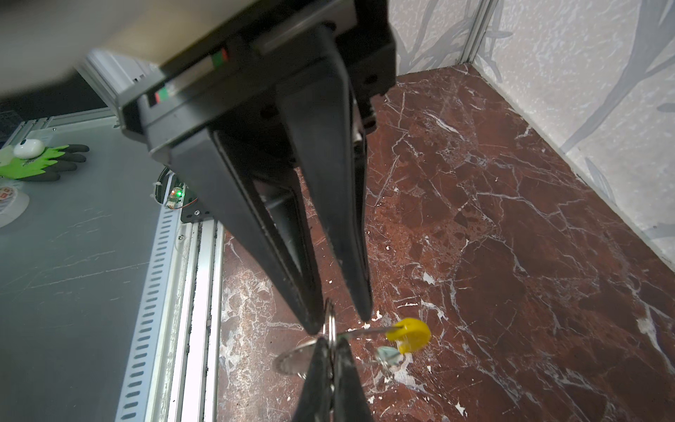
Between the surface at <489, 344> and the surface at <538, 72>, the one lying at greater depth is the surface at <538, 72>.
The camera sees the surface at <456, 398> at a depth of three hundred five millimetres.
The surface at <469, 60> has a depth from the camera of seven hundred twenty-eight millimetres.
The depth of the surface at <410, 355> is three hundred thirty-one millimetres.
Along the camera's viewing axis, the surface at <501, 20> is six hundred nineteen millimetres out.
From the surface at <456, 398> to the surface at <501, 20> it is eight hundred thirteen millimetres.
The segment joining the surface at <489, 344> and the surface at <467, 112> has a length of four hundred ninety-six millimetres.
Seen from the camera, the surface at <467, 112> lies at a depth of five hundred ninety millimetres.
